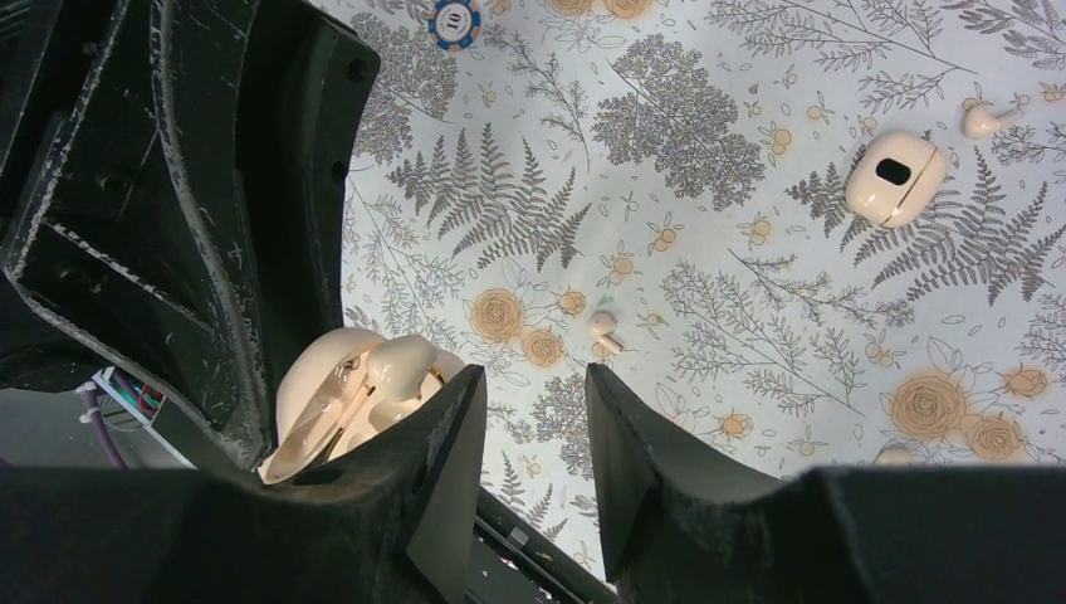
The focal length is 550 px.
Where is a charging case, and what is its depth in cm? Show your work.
Position in the image: (900, 170)
Opposite edges: (872, 220), (921, 138)
Span in the image = √((921 - 872)² + (220 - 138)²) = 96 px
Physical span ≈ 5.3 cm
Distance = focal length × physical span / span in the image = 550 × 5.3 / 96 = 30.4 cm
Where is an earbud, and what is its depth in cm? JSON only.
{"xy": [982, 125], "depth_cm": 32.1}
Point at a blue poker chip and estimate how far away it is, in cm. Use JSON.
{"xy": [449, 37], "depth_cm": 40.0}
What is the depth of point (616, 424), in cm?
10.0
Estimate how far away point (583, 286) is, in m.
0.39
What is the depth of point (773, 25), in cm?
35.2
